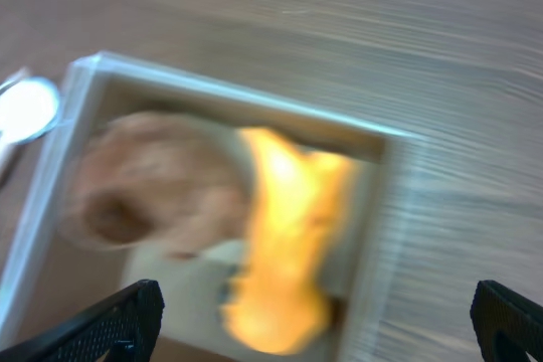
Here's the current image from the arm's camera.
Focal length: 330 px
The lateral correction needed for the yellow-orange toy is to the left.
In the eye-in-hand camera, the up/down gap between the gripper's aim and the yellow-orange toy is 0.085 m down.
Comparing distances from the fingertips to the brown plush animal and to the container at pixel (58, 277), the shorter one belongs to the brown plush animal.
The yellow-orange toy appears at a camera distance of 0.202 m.
